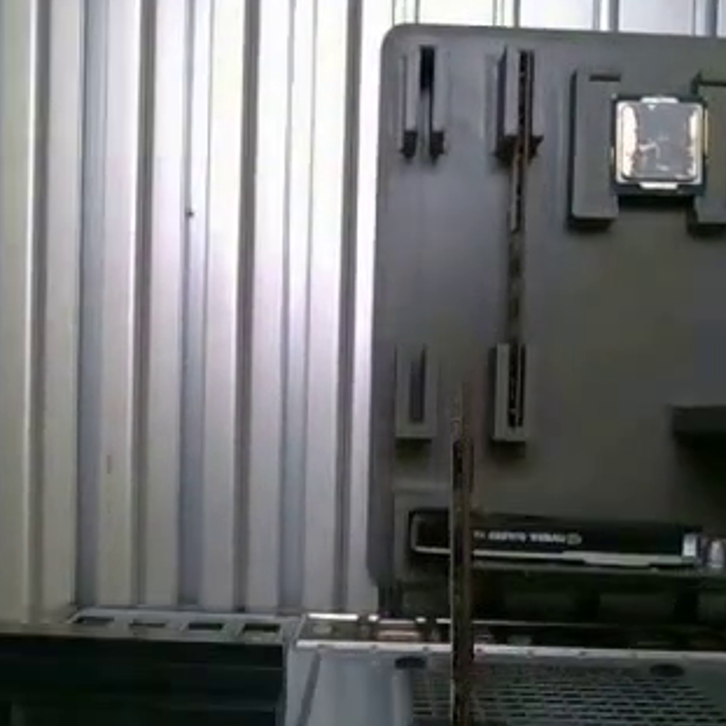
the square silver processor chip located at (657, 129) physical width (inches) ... 1.3
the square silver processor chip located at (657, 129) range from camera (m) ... 0.338
